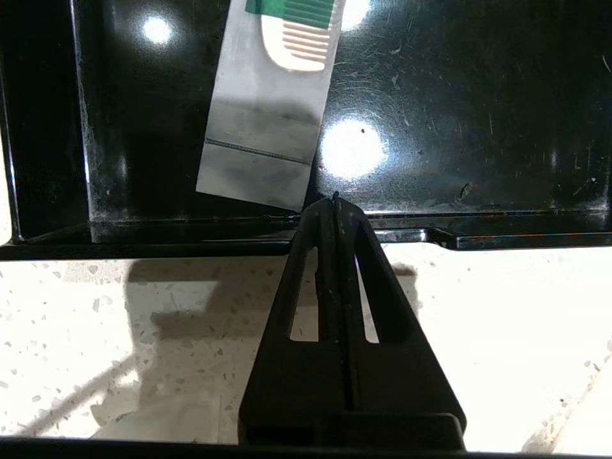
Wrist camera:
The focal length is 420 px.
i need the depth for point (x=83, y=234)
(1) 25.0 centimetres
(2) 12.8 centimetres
(2) 12.8 centimetres
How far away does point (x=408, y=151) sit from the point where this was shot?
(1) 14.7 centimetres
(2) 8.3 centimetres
(1) 14.7 centimetres
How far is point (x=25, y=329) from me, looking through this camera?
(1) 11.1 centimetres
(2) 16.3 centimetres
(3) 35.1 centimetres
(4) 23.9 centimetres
(2) 16.3 centimetres
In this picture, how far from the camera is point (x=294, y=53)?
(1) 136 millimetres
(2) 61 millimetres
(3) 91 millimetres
(1) 136 millimetres
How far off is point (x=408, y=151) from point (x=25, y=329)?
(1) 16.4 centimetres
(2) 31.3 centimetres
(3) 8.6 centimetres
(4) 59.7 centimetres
(1) 16.4 centimetres
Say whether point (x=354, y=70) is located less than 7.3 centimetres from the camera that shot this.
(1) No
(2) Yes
(1) No
